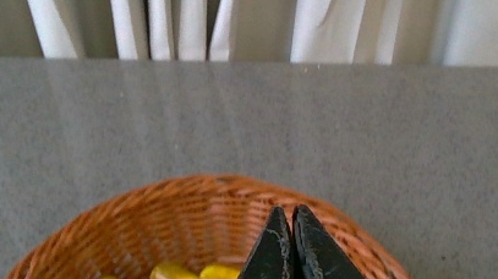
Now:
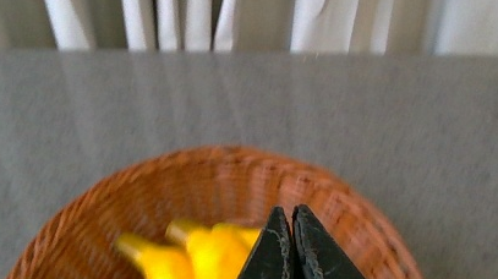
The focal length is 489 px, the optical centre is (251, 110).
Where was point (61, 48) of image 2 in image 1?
[47, 56]
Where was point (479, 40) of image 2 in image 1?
[491, 51]
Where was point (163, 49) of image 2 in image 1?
[155, 59]
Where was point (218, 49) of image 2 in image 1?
[214, 59]
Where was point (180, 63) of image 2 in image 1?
[173, 74]
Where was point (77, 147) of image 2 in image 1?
[59, 168]
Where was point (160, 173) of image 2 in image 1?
[146, 205]
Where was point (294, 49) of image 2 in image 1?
[294, 60]
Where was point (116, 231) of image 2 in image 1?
[96, 273]
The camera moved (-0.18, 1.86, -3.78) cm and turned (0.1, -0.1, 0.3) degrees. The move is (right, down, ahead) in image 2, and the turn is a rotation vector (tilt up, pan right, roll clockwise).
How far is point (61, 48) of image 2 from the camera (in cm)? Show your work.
Same point in image 1: (47, 56)
Lens distortion: small
Corrected for the turn = (47, 56) rotated by (-0.1, 0.1, -0.3) degrees = (48, 58)
Shift in x = 48 - 61 = -13 px
Pixels from centre = 48 - 251 = -203 px
Depth = (focal length · move right - pixels from centre · move ahead) / shift = (489 · (-0.18) - (-203) · (-3.78)) / (-13) = (-88.02 - 767.34) / (-13) = -855.36 / (-13) = 65.8 cm
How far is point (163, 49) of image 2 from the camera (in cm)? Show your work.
Same point in image 1: (155, 59)
Lens distortion: small
Corrected for the turn = (155, 59) rotated by (-0.1, 0.1, -0.3) degrees = (156, 60)
Shift in y = 60 - 49 = 11 px
Pixels from centre = 60 - 110 = -50 px
Depth = (focal length · move down - pixels from centre · move ahead) / shift = (489 · 1.86 - (-50) · (-3.78)) / 11 = (909.54 - 189) / 11 = 720.54 / 11 = 65.5 cm
